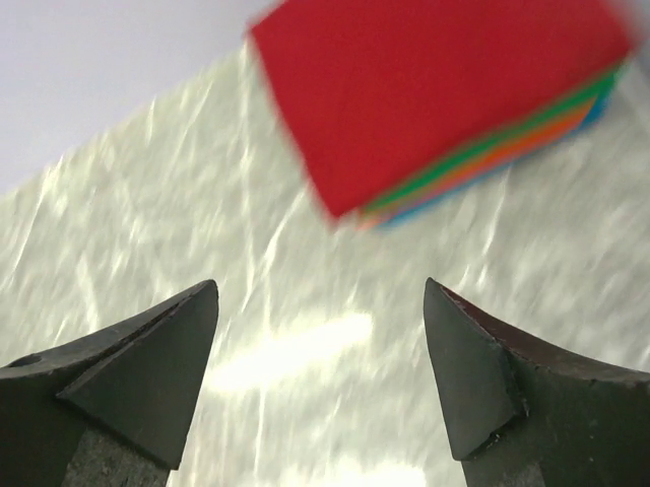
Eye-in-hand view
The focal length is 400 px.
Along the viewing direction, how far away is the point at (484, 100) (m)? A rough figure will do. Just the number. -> 0.29
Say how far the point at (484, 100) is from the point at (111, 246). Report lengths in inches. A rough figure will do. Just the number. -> 19
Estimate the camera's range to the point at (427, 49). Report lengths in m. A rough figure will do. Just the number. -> 0.31
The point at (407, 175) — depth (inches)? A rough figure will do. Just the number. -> 12
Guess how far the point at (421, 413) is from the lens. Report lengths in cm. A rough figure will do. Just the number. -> 35
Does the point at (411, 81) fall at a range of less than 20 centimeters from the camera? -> No
